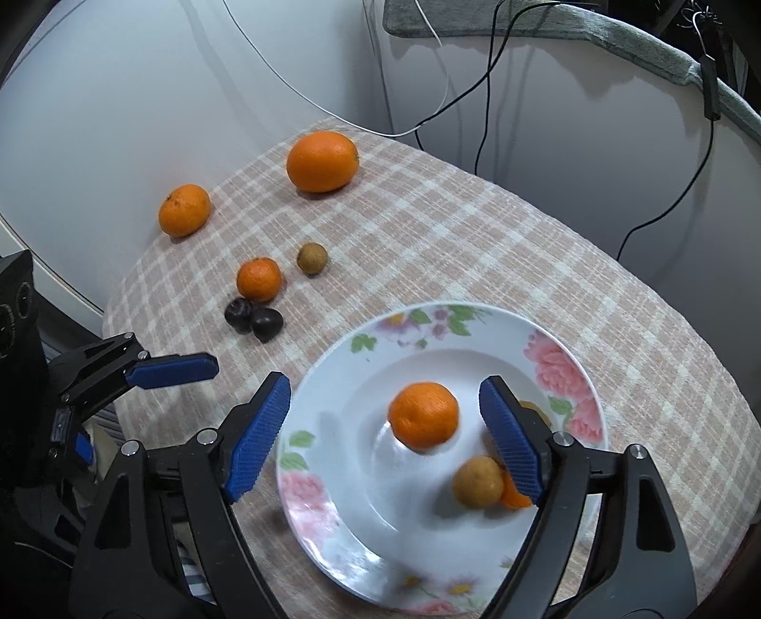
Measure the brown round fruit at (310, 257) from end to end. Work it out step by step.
Physical span ≈ 2.4 cm
Edges: (301, 247), (322, 269)
Span in the image = √((322 - 301)² + (269 - 247)²) = 30 px
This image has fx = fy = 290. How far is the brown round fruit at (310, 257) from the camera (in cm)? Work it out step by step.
Depth = focal length × physical span / span in the image = 290 × 2.4 / 30 = 23.2 cm
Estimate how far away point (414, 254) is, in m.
0.23
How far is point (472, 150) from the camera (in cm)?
42.0
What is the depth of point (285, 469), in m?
0.13
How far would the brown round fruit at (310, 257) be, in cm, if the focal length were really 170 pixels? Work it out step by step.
Depth = focal length × physical span / span in the image = 170 × 2.4 / 30 = 13.6 cm
